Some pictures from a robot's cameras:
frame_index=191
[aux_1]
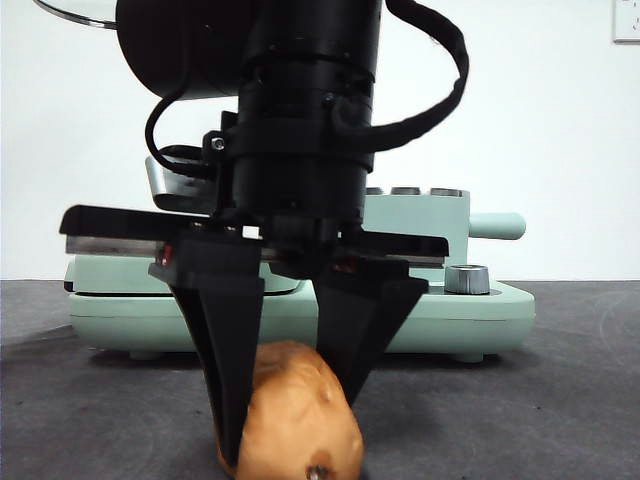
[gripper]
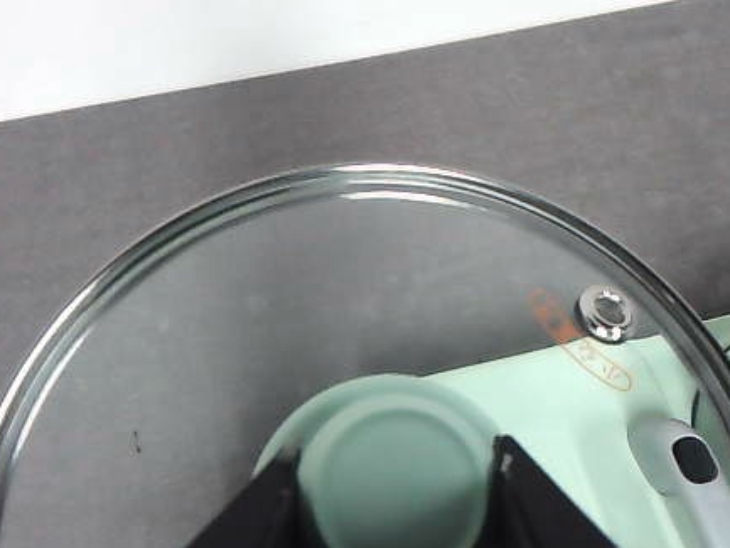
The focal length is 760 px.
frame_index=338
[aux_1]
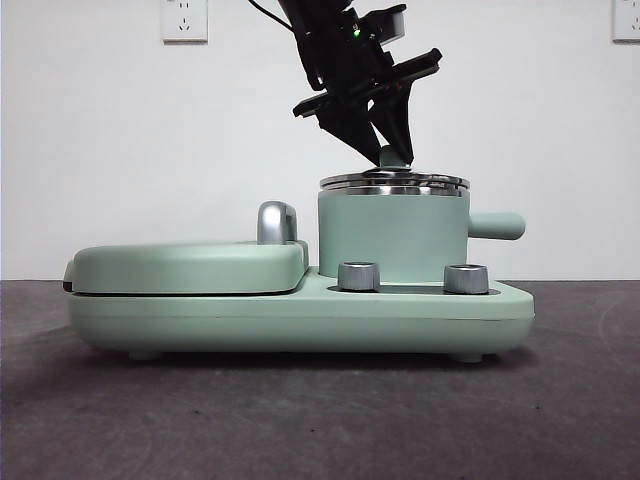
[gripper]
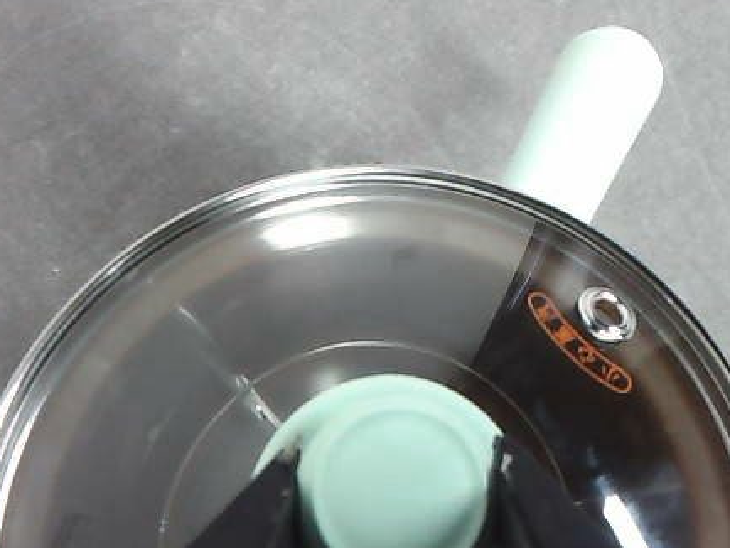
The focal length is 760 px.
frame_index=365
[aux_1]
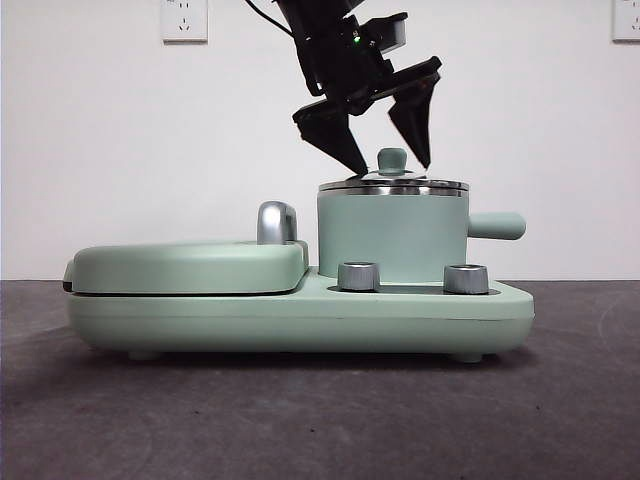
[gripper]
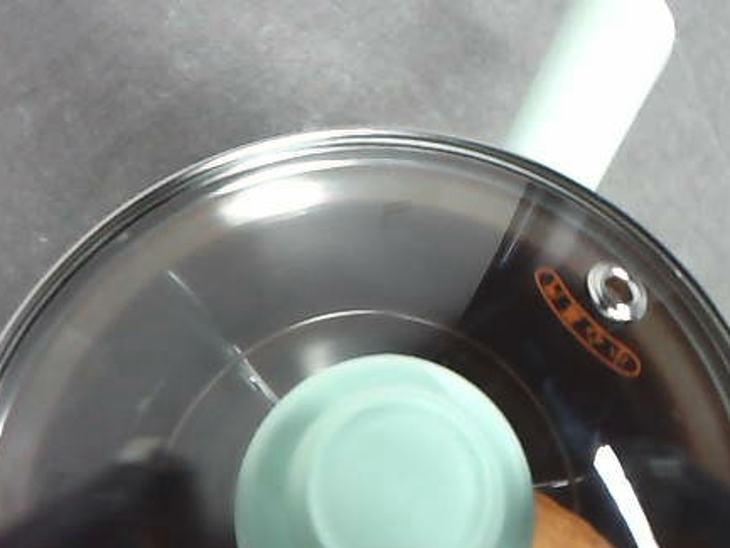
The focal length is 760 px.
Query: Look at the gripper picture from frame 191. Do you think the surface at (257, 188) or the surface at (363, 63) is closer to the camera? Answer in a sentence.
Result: Out of the surface at (257, 188) and the surface at (363, 63), closest to the camera is the surface at (257, 188).
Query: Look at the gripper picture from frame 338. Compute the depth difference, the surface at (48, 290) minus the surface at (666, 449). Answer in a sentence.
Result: The additional distance from the camera to the surface at (48, 290), beyond the surface at (666, 449), is 15.7cm.
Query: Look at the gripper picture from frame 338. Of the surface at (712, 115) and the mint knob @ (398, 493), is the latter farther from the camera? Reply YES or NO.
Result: NO
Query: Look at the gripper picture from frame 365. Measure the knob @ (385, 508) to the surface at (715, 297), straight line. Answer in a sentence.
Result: The surface at (715, 297) lies at a distance from the knob @ (385, 508) of about 25.5cm.
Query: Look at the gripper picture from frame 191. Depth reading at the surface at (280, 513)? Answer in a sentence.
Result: Seen from the camera, the surface at (280, 513) lies at a depth of 9.9cm.
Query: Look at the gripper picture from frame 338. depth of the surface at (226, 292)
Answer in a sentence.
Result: The distance from the camera to the surface at (226, 292) is 17.8cm.
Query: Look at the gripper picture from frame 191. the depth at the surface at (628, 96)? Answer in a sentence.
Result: In camera coordinates, the surface at (628, 96) has a depth of 64.0cm.
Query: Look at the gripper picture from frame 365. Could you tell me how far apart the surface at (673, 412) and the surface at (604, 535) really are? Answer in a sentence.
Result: In the real scene, the surface at (673, 412) and the surface at (604, 535) are separated by 3.1cm, point to point.
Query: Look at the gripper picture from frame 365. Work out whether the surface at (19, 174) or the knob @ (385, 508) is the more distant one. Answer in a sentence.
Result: For the surface at (19, 174) versus the knob @ (385, 508), the deeper object is the surface at (19, 174).
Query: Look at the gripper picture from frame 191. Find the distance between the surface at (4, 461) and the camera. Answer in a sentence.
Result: Judging by eye, the surface at (4, 461) is 15.0cm from the camera.
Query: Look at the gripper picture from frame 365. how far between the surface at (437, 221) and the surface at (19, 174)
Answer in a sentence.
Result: The distance from the surface at (437, 221) to the surface at (19, 174) is 21.7cm.
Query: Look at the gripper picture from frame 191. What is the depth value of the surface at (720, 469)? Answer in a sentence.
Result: The surface at (720, 469) lies at roughly 15.6cm from the camera.
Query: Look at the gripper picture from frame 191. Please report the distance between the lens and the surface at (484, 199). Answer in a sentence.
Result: Judging by eye, the surface at (484, 199) is 17.6cm from the camera.
